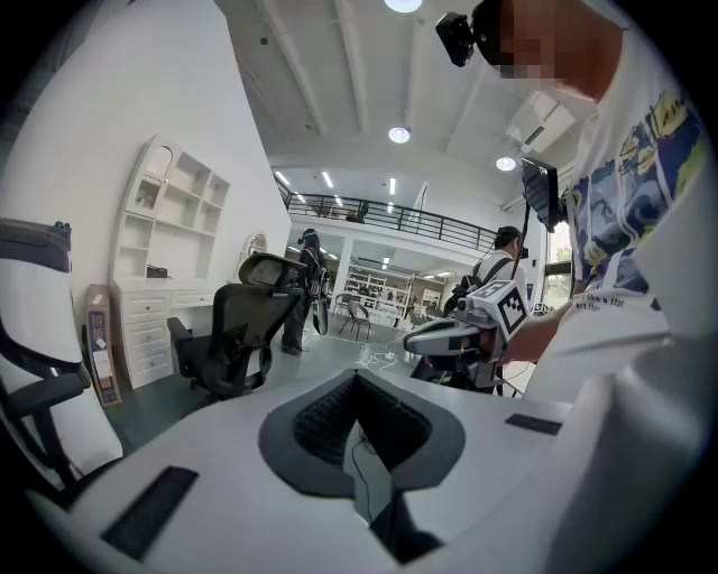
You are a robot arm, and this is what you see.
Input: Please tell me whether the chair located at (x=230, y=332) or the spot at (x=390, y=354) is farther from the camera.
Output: spot at (x=390, y=354)
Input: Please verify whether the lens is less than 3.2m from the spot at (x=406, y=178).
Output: nope
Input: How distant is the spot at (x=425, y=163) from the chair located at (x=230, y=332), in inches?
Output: 259.6
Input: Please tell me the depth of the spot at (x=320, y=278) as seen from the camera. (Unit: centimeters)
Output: 206.3
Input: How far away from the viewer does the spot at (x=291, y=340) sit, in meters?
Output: 2.066
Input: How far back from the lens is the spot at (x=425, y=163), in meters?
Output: 4.708
